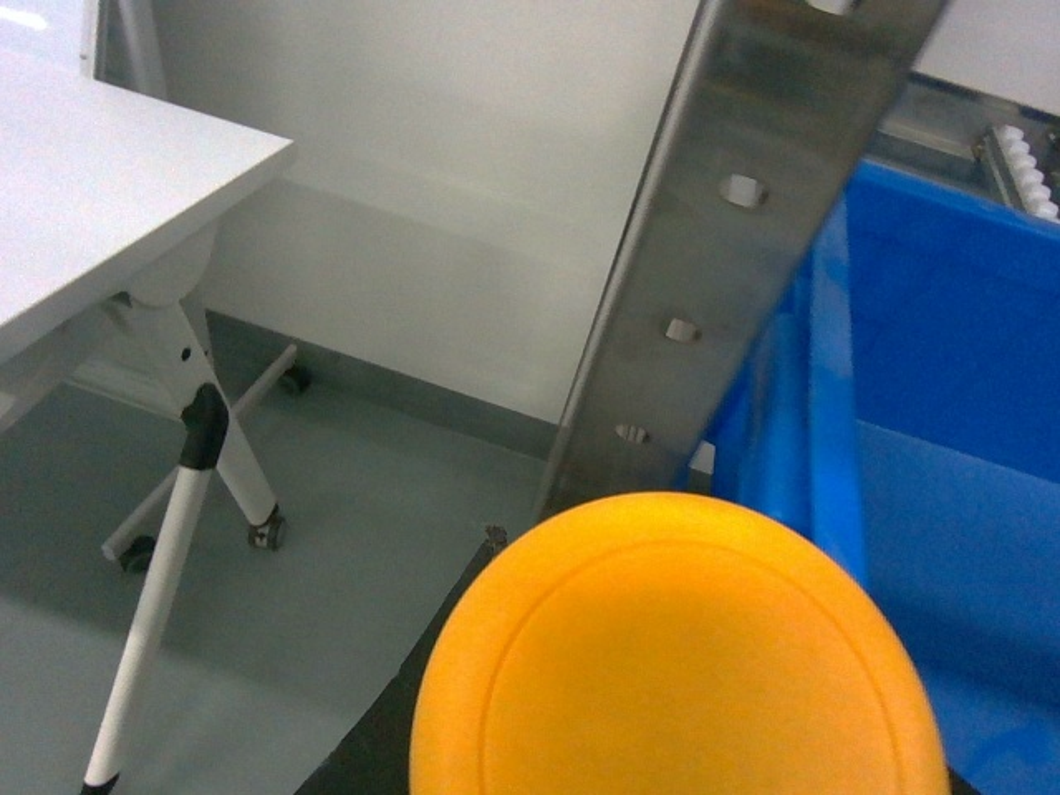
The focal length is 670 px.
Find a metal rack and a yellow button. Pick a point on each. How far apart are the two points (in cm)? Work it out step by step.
Metal rack: at (713, 249), depth ≈ 19.2 cm
Yellow button: at (671, 648), depth ≈ 7.2 cm
Difference in the image plane ≈ 8.1 cm
Depth difference = 19.2 - 7.2 = 12.0 cm
Distance = √(difference in the image plane² + depth difference²) = √(8.1² + 12.0²) = 14.5 cm
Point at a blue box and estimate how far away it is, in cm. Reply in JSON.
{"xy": [928, 366], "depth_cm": 39.1}
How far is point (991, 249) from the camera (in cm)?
32.9
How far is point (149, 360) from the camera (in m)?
0.711
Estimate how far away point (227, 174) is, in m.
0.635
